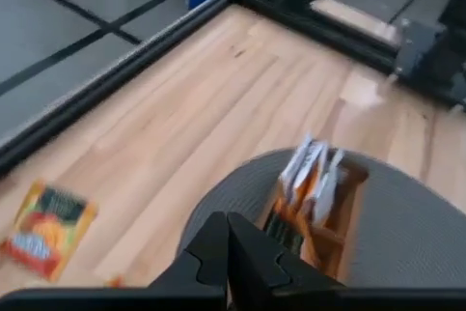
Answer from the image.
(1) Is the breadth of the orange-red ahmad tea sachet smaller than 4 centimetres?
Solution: No
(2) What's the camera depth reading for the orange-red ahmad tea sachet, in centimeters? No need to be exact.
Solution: Approximately 29 centimetres
